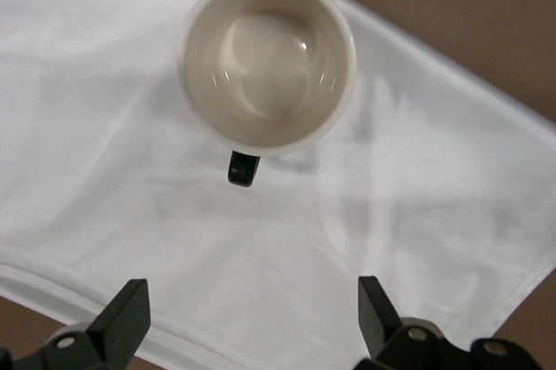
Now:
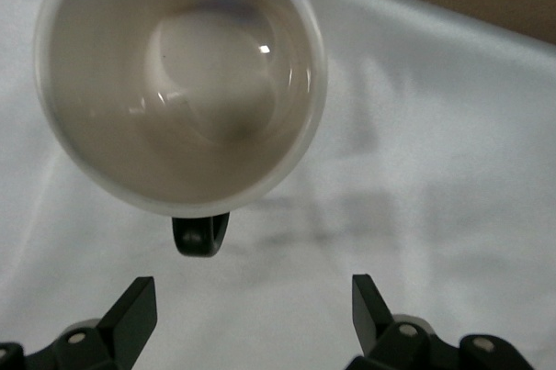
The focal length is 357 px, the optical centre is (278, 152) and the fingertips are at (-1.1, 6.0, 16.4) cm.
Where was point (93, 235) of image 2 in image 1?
[148, 161]
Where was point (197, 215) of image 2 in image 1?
[251, 154]
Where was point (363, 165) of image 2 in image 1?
[358, 151]
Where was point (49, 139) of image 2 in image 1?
[134, 82]
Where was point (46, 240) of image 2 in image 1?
[113, 157]
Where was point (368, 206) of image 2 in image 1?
[355, 181]
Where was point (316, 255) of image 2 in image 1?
[310, 210]
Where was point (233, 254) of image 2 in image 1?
[248, 197]
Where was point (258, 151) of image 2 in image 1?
[287, 124]
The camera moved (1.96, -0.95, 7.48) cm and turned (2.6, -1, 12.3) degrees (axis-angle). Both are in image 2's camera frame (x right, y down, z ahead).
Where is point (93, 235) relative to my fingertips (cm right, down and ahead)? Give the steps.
Match in image 1: (148, 161)
Lens distortion: small
Corrected for the turn = (148, 161) rotated by (-2.6, 1, -12.3) degrees = (161, 204)
Parallax in x = 161 − 93 = 68 px
Pixels from centre = 161 − 278 = -117 px
Depth = (focal length × move right − pixels from centre × move ahead) ÷ parallax = (357 × 1.96 − (-117) × 7.48) ÷ 68 = (699.72 − (-875.16)) ÷ 68 = 1574.88 ÷ 68 = 23.2 cm
Right of the camera = (x − centre x) × depth ÷ focal length = (93 − 278) × 23.2 ÷ 357 = -12.0 cm
Down from the camera = (y − centre y) × depth ÷ focal length = (235 − 152) × 23.2 ÷ 357 = 5.4 cm
Offset = (right, down, depth) − fingertips = (-12.0, 5.4, 23.2) − (-1.1, 6.0, 16.4) = (-10.9, -0.6, 6.8) cm
Between the fingers? no
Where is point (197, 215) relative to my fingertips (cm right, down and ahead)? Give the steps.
Match in image 1: (251, 154)
Lens distortion: small
Corrected for the turn = (251, 154) rotated by (-2.6, 1, -12.3) degrees = (260, 175)
Parallax in x = 260 − 197 = 63 px
Pixels from centre = 260 − 278 = -18 px
Depth = (focal length × move right − pixels from centre × move ahead) ÷ parallax = (357 × 1.96 − (-18) × 7.48) ÷ 63 = (699.72 − (-134.64)) ÷ 63 = 834.36 ÷ 63 = 13.2 cm
Right of the camera = (x − centre x) × depth ÷ focal length = (197 − 278) × 13.2 ÷ 357 = -3.0 cm
Down from the camera = (y − centre y) × depth ÷ focal length = (215 − 152) × 13.2 ÷ 357 = 2.3 cm
Offset = (right, down, depth) − fingertips = (-3.0, 2.3, 13.2) − (-1.1, 6.0, 16.4) = (-1.9, -3.7, -3.2) cm
Between the fingers? no
